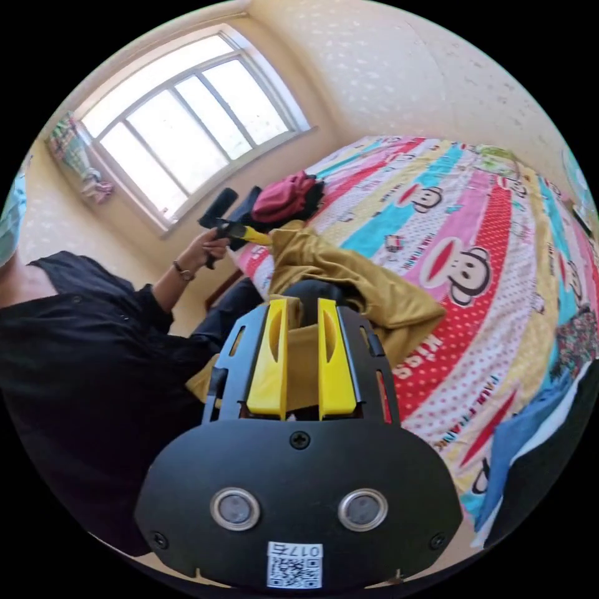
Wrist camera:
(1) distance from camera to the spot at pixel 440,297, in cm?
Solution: About 31.5 cm
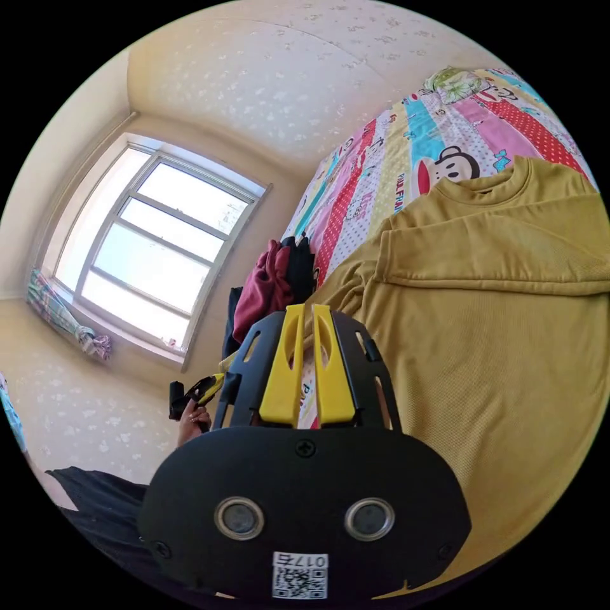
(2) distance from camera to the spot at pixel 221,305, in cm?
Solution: About 144.7 cm
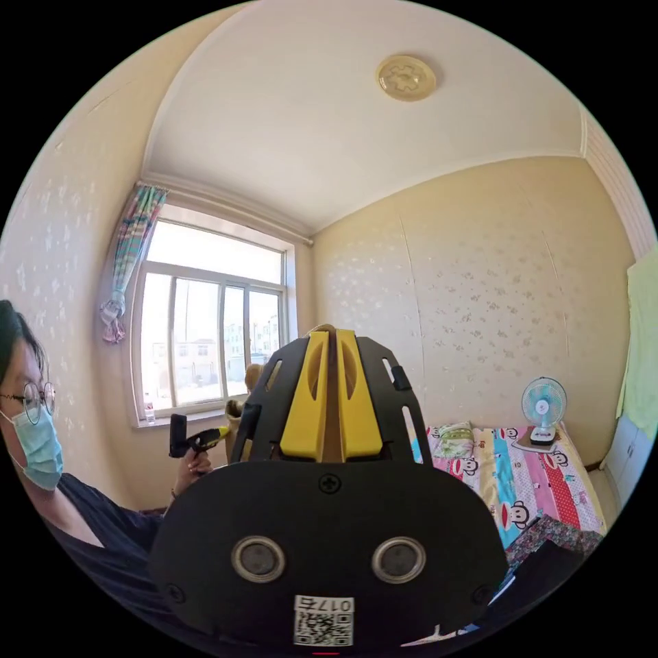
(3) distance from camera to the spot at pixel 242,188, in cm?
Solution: About 164.6 cm
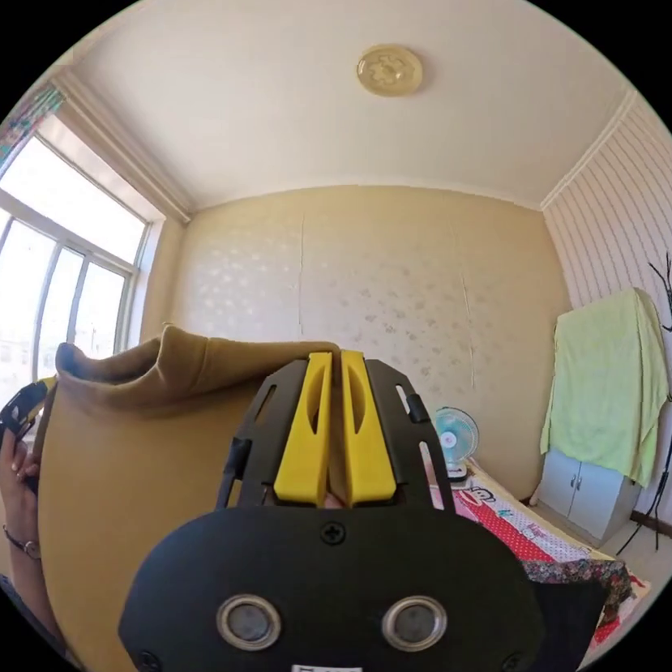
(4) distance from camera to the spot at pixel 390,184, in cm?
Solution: About 190.5 cm
